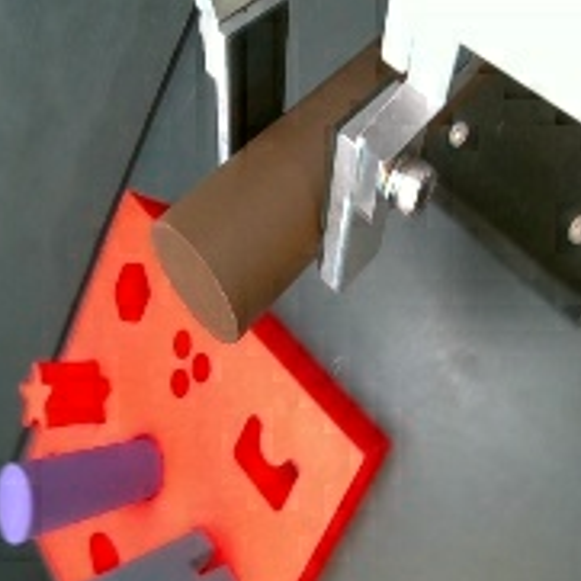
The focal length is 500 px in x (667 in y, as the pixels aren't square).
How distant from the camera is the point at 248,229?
0.128 metres

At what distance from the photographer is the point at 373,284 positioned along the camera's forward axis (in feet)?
1.075

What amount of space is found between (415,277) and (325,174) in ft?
0.661

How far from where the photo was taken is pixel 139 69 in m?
0.411

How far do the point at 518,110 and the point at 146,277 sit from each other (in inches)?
10.58

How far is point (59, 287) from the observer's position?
45.5 cm

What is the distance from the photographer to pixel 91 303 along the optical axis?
0.384m

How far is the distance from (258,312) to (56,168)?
0.357 metres

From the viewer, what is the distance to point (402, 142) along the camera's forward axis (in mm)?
112

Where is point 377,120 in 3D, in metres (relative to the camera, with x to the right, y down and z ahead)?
(0.019, -0.028, 0.114)

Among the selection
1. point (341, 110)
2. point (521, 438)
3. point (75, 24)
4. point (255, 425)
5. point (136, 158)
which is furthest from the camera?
point (136, 158)

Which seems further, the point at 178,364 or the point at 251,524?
the point at 178,364

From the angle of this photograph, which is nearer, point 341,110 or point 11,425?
point 341,110

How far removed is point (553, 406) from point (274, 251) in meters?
0.212

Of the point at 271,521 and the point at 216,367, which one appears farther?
the point at 216,367

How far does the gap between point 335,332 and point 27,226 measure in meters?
0.285

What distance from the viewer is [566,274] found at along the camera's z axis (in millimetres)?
269

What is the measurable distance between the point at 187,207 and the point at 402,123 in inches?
2.17

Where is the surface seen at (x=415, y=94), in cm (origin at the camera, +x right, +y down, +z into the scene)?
(2.7, -3.2, 11.3)

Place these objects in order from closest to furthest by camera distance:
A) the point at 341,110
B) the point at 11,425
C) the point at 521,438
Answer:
the point at 341,110 → the point at 521,438 → the point at 11,425

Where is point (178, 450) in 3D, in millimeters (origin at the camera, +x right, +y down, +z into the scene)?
(-76, 82, 335)

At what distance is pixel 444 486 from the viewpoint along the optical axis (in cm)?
30.0

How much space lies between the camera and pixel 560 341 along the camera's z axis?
0.276 metres
